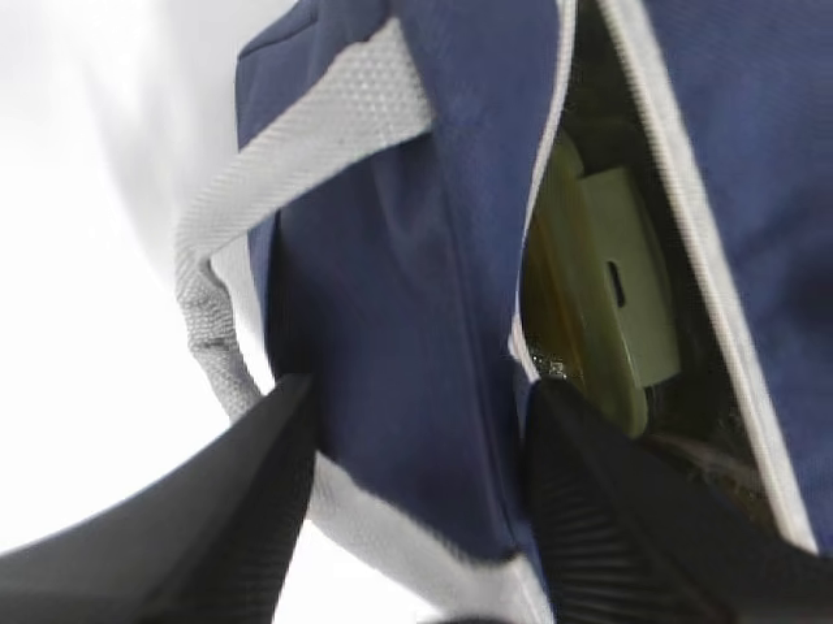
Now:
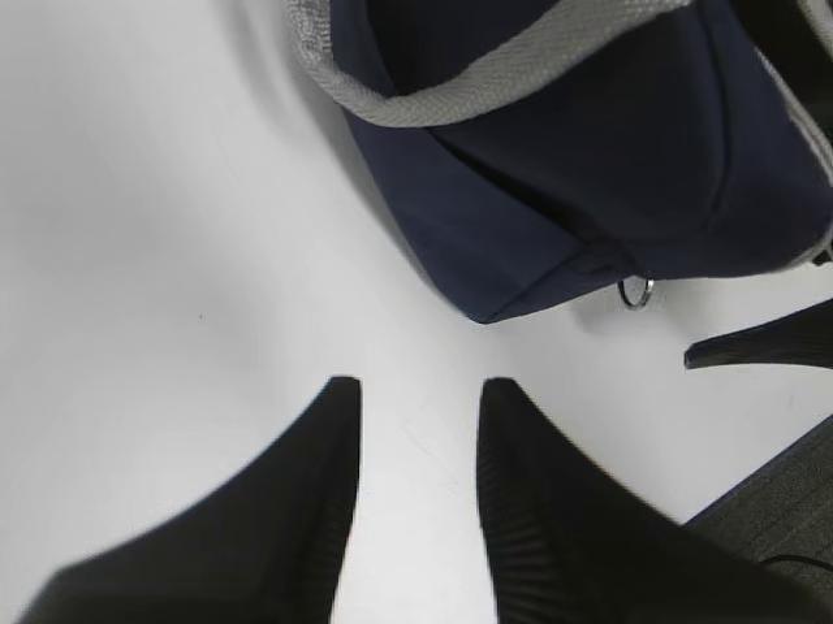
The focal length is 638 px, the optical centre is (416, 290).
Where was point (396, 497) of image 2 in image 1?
out of view
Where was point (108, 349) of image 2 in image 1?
out of view
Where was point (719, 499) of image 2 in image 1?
out of view
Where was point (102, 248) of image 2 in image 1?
out of view
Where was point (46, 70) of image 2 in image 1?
out of view
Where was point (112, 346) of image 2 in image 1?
out of view
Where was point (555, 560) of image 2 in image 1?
on the gripper
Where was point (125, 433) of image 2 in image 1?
out of view
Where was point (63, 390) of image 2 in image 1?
out of view
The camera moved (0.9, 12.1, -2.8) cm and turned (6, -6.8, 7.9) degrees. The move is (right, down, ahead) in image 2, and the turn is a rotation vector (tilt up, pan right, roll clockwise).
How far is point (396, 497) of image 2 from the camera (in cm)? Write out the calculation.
Match in image 1: out of view, so can't triangulate
Depth by eye ≈ 33.3 cm
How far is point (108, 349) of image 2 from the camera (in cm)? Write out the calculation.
Match in image 1: out of view, so can't triangulate
Depth by eye ≈ 31.5 cm
